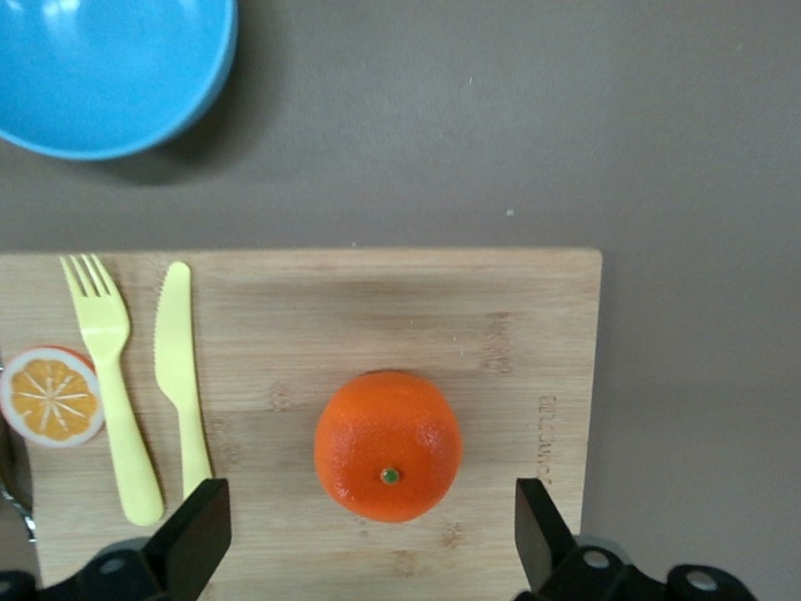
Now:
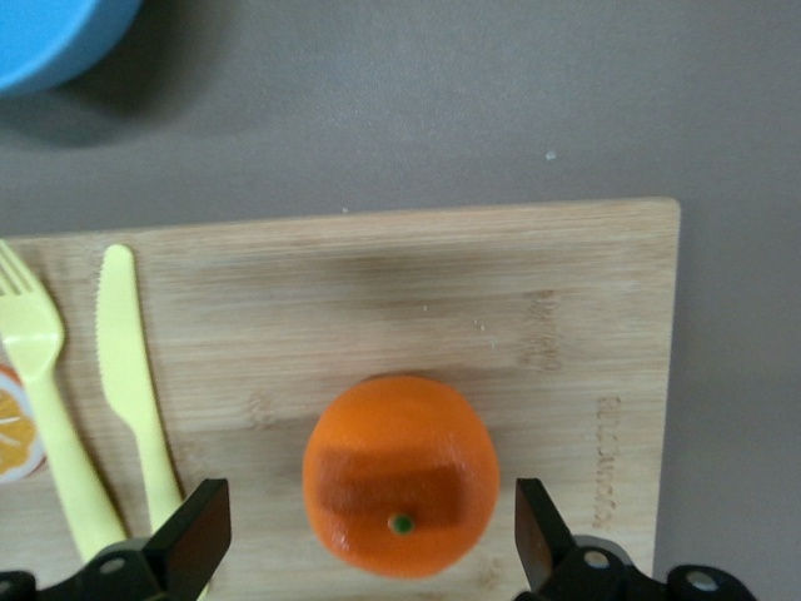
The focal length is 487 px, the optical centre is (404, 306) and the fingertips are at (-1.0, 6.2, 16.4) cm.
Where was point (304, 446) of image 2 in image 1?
[313, 423]
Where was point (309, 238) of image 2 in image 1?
[327, 264]
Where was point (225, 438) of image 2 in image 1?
[249, 418]
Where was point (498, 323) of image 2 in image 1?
[466, 335]
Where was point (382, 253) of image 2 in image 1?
[381, 279]
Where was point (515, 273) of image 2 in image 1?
[480, 298]
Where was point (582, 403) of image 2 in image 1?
[528, 400]
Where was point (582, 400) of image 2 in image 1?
[528, 397]
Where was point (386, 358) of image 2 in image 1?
[379, 359]
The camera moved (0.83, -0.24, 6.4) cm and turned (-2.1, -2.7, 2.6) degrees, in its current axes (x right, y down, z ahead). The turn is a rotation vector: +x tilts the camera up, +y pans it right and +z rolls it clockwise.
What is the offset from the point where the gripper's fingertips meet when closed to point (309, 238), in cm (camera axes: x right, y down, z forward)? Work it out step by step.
Match in image 1: (327, 264)
Lens distortion: small
Corrected for the turn = (327, 264) rotated by (2.1, 2.7, -2.6) degrees = (348, 249)
Disparity in x = 348 − 309 = 39 px
Pixels from centre = 348 − 404 = -56 px
Depth = (focal length × move right − pixels from centre × move ahead) / disparity = (487 × 0.83 − (-56) × 6.4) / 39 = (404.21 − (-358.4)) / 39 = 762.61 / 39 = 19.6 cm
Right of the camera = (x − centre x) × depth / focal length = (309 − 404) × 19.6 / 487 = -3.8 cm
Down from the camera = (y − centre y) × depth / focal length = (238 − 306) × 19.6 / 487 = -2.7 cm
From the fingertips = (right, down, depth) − fingertips = (-3.8, -2.7, 19.6) − (-1.0, 6.2, 16.4) = (-2.8, -8.9, 3.2) cm
Would closing now pinch that exact spot? no
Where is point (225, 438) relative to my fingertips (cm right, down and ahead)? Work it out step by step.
Match in image 1: (249, 418)
Lens distortion: small
Corrected for the turn = (249, 418) rotated by (2.1, 2.7, -2.6) degrees = (280, 404)
Disparity in x = 280 − 225 = 55 px
Pixels from centre = 280 − 404 = -124 px
Depth = (focal length × move right − pixels from centre × move ahead) / disparity = (487 × 0.83 − (-124) × 6.4) / 55 = (404.21 − (-793.6)) / 55 = 1197.81 / 55 = 21.8 cm
Right of the camera = (x − centre x) × depth / focal length = (225 − 404) × 21.8 / 487 = -8.0 cm
Down from the camera = (y − centre y) × depth / focal length = (438 − 306) × 21.8 / 487 = 5.9 cm
From the fingertips = (right, down, depth) − fingertips = (-8.0, 5.9, 21.8) − (-1.0, 6.2, 16.4) = (-7.0, -0.3, 5.4) cm
Would closing now pinch that exact spot? no
